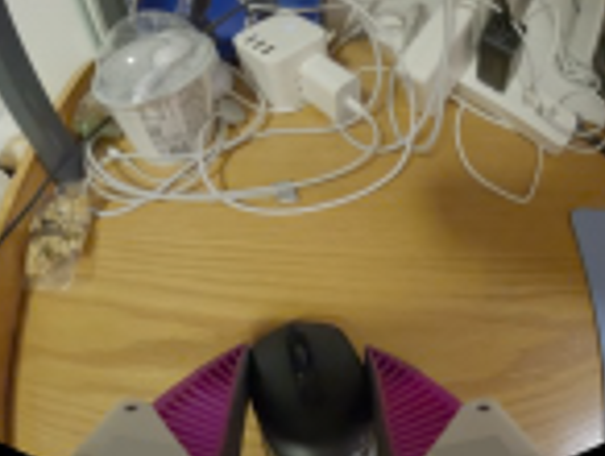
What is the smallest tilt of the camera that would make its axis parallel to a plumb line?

30 degrees

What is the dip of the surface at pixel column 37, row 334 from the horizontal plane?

0 degrees

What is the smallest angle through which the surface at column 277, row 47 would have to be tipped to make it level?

8 degrees

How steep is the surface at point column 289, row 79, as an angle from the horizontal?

88 degrees

